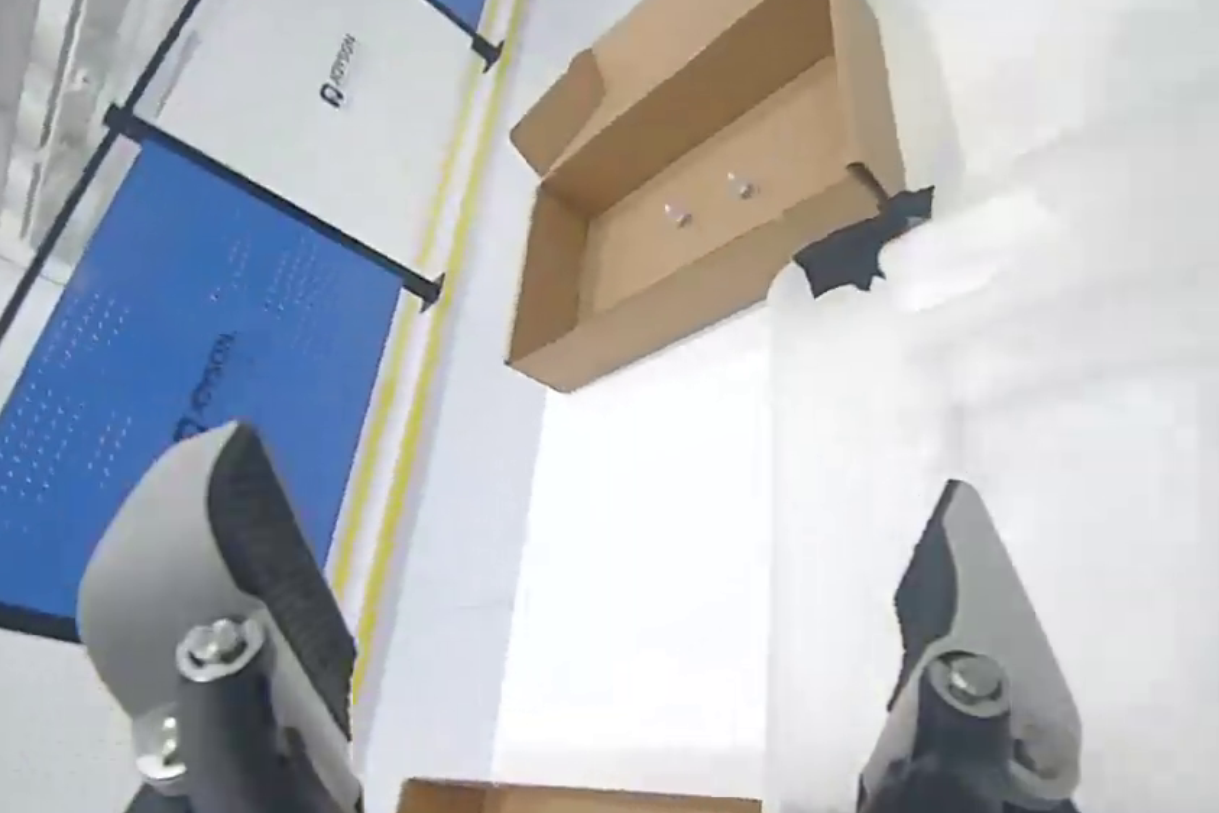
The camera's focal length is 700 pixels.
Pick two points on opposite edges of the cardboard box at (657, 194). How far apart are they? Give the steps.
Physical size ≈ 32.2 cm
Opposite edges: (514, 323), (867, 7)
Size in pixels = √((867 - 514)² + (323 - 7)²) = 474 px
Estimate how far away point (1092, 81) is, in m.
0.325
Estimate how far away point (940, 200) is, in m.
0.367
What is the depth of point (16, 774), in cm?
139.2
